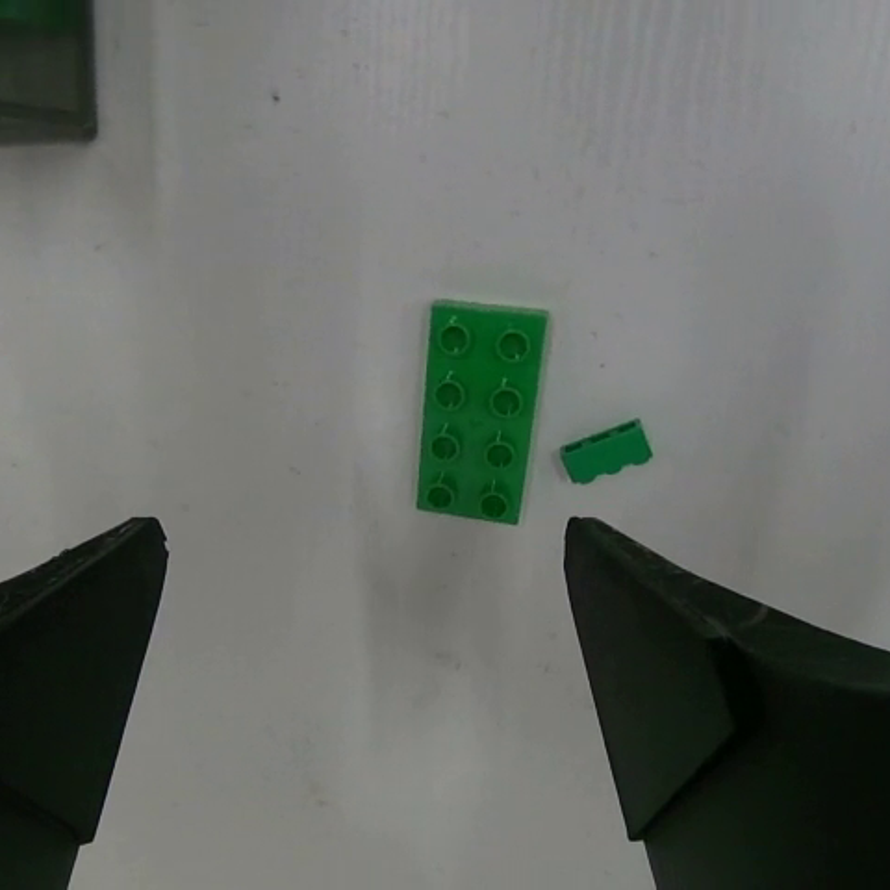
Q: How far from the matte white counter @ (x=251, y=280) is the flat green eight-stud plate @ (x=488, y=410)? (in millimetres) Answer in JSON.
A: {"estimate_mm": 80}
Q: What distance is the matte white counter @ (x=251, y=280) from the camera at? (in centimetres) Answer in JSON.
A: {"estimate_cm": 21.6}
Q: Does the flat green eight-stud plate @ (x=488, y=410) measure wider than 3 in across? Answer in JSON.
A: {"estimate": false}
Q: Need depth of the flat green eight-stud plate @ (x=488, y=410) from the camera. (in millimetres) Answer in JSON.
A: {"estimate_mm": 205}
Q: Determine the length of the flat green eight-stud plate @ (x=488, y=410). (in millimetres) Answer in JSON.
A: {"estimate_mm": 62}
